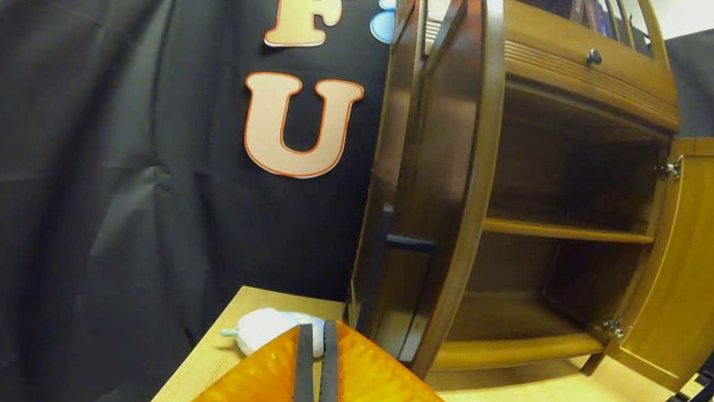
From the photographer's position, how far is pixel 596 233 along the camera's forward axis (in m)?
0.446

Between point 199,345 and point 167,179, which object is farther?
point 167,179

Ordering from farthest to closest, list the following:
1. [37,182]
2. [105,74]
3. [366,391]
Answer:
[105,74], [37,182], [366,391]

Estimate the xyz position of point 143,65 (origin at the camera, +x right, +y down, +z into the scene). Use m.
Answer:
(-0.552, -0.399, 0.672)

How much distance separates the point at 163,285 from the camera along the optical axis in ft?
2.700

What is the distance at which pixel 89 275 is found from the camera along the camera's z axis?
0.603m

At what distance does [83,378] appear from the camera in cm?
55.8

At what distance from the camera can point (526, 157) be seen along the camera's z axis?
2.538 ft

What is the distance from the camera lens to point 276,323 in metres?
0.559

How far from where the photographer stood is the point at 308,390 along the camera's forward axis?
0.087m

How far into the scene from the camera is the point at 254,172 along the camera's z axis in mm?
909

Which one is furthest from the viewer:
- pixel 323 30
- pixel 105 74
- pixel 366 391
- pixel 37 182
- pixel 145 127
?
pixel 323 30

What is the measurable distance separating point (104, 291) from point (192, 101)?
0.646 meters

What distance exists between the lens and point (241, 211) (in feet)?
3.037

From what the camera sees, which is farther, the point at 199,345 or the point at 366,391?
the point at 199,345

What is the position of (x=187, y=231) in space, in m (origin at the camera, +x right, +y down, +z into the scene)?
(-0.491, 0.111, 0.880)

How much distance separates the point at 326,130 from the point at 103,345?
3.114 ft

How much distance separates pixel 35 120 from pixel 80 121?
135 millimetres

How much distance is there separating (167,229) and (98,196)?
0.820 feet

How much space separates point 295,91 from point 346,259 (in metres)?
0.581

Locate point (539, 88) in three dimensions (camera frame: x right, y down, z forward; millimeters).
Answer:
(260, -169, 391)

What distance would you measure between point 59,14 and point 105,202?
1.696 ft

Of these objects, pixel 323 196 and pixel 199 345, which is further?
pixel 323 196
